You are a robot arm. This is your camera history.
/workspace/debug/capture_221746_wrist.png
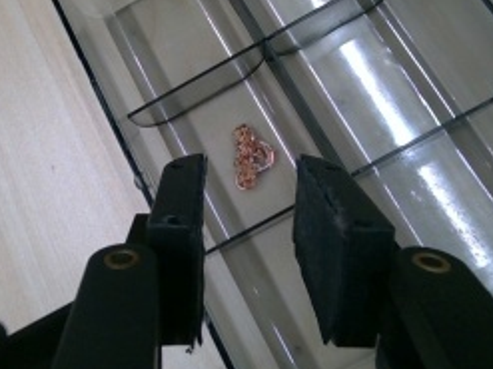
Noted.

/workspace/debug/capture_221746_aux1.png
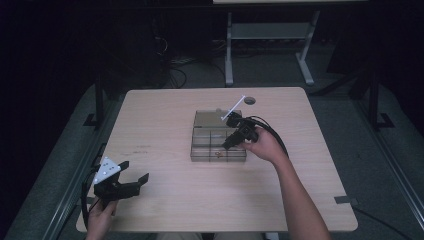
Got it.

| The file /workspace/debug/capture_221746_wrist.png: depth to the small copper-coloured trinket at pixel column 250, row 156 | 18 centimeters |
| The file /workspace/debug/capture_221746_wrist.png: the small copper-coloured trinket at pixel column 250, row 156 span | 2 centimeters |
